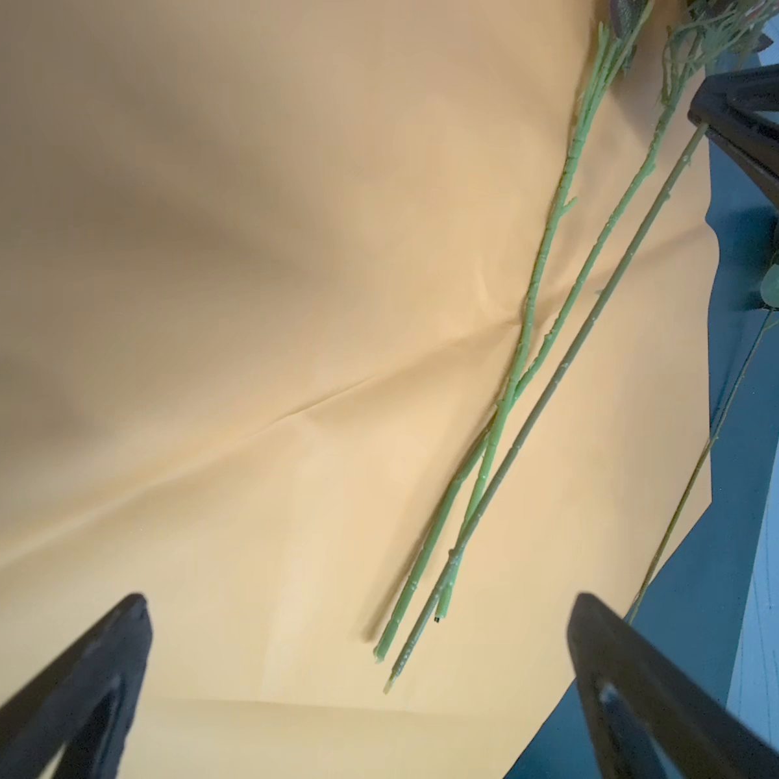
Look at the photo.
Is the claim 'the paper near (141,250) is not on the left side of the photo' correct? no
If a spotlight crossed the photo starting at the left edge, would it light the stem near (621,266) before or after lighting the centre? after
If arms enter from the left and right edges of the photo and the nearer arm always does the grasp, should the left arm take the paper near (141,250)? yes
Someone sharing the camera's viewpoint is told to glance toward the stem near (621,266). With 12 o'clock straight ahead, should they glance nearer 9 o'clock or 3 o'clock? 3 o'clock
